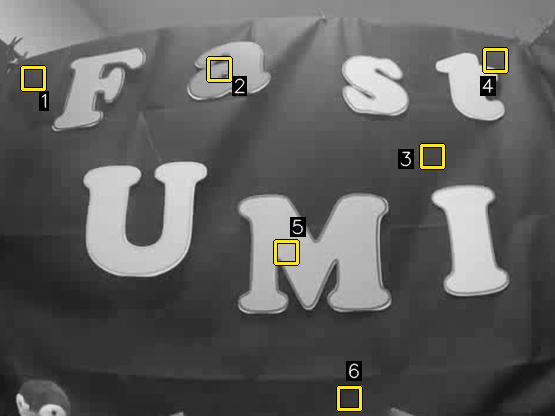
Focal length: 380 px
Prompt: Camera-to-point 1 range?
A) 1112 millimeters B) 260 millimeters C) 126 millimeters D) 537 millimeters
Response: A

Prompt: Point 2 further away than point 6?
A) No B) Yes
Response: B

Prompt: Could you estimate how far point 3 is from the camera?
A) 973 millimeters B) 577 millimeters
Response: A

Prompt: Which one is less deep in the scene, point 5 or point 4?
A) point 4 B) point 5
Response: B

